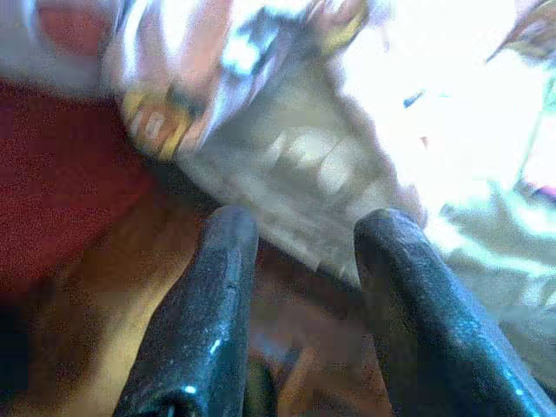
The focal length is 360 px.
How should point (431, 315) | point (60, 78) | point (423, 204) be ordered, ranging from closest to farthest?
1. point (431, 315)
2. point (423, 204)
3. point (60, 78)

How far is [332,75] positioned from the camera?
0.302m

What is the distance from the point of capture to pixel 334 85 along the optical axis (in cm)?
31.0

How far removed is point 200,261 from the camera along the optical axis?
2.81 inches

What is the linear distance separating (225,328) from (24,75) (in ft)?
1.273

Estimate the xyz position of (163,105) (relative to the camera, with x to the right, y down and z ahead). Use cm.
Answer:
(-10.5, -9.4, 31.4)

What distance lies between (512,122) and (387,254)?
0.339 metres

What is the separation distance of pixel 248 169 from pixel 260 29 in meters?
0.162

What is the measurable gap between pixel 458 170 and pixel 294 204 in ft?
0.578

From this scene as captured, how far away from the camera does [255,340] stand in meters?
0.640

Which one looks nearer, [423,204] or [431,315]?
[431,315]

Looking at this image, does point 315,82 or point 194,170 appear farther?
point 194,170

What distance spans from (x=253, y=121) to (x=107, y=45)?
152mm

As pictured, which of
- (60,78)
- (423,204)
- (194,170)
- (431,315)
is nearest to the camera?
(431,315)

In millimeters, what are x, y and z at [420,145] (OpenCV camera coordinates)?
(122, -56, 305)

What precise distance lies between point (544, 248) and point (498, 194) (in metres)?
0.065

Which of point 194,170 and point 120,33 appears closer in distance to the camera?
point 120,33

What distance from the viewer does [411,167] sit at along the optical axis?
0.299m

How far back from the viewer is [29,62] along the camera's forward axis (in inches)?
12.53

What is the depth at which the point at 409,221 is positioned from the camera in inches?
3.60

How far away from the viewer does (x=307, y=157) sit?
33.9 cm

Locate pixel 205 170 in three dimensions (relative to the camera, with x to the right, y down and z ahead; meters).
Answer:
(-0.096, -0.050, 0.449)

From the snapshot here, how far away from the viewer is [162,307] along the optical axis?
6.4 centimetres
